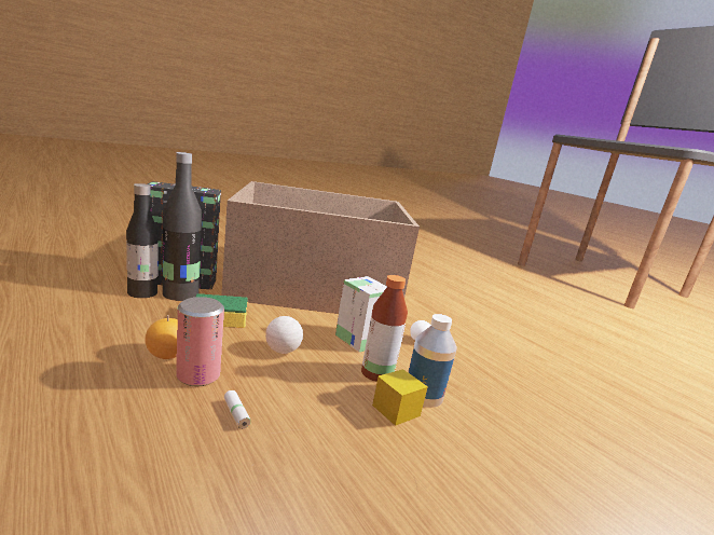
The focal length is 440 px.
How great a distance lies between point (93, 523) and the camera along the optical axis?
410 mm

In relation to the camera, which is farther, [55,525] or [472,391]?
[472,391]

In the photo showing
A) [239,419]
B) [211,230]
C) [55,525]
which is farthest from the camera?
[211,230]

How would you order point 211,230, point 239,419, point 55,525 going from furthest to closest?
1. point 211,230
2. point 239,419
3. point 55,525

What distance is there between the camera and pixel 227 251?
0.920m

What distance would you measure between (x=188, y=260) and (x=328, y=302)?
0.310 metres

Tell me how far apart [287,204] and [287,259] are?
298 mm

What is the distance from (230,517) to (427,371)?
350 mm

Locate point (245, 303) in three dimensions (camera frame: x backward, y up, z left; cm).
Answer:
(-86.1, -7.2, 22.2)

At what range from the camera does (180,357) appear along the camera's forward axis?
63.0cm

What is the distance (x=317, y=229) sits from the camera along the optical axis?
36.11 inches

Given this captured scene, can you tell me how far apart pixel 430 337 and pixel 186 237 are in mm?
525

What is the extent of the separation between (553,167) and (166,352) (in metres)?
1.384

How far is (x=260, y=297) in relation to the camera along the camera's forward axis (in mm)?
957

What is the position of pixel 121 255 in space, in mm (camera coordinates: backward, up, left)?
(-1111, 32, 614)

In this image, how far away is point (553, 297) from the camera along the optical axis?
4.439ft

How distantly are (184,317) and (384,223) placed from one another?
464 mm

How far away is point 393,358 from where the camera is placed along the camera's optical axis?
0.735 meters

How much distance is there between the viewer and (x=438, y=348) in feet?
2.197

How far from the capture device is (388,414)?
64.8cm

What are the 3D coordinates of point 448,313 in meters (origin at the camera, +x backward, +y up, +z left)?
(-1.092, -0.113, -0.222)
